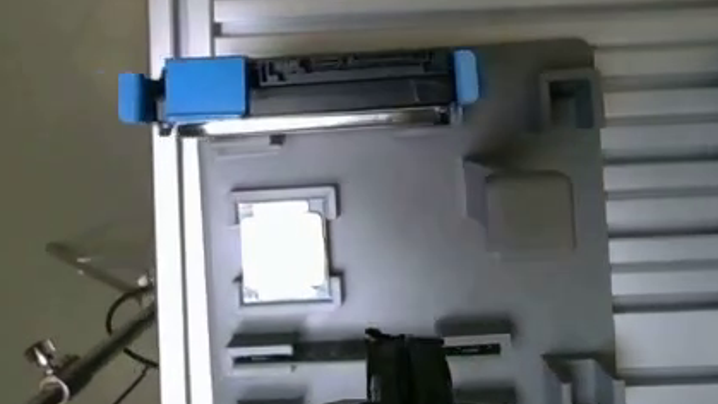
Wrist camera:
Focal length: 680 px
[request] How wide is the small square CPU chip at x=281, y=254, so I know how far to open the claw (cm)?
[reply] Approximately 4.4 centimeters.
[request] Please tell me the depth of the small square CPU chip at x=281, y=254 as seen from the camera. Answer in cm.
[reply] 34.9 centimeters.
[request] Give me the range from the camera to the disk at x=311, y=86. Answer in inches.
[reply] It's roughly 8.6 inches from the lens.
